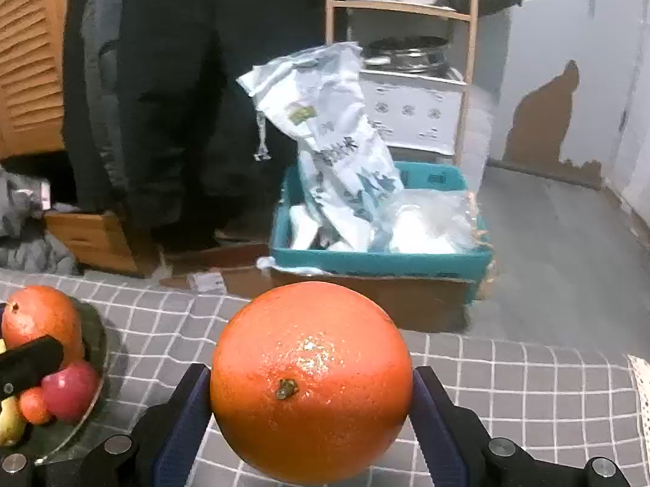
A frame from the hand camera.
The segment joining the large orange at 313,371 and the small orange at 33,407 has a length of 39.9 cm.
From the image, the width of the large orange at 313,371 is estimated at 5.9 cm.
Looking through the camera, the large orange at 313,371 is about 9.6 cm away.
